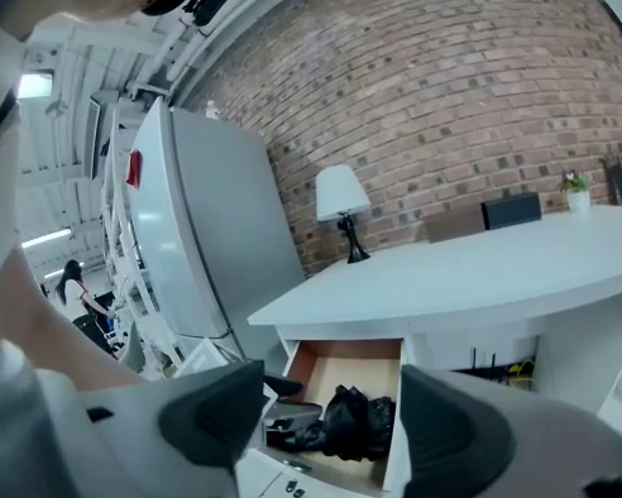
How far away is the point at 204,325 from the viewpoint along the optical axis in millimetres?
550

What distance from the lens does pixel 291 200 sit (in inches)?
40.00

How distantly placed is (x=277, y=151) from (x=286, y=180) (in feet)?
0.586

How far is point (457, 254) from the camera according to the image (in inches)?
16.11

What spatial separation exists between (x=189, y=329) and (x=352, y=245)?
2.347ft

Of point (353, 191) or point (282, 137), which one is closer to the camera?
point (353, 191)

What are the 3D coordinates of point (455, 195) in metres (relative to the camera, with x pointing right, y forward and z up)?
(0.566, 0.627, 0.227)

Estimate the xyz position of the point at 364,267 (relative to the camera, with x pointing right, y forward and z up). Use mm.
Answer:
(175, 602, -59)

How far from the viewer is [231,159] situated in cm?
74.1

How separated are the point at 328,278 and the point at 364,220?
14.67 inches

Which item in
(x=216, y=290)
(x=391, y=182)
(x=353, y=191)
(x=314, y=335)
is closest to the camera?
(x=314, y=335)

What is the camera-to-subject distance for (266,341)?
0.659 metres

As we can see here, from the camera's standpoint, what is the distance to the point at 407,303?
0.271 m

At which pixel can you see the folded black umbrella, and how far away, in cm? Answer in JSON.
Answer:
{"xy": [350, 424], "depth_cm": 25.6}

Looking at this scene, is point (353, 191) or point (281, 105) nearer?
point (353, 191)

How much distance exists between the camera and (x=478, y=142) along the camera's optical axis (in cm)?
53.8

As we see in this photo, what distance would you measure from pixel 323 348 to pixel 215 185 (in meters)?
0.655

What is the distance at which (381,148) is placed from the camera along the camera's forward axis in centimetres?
74.3
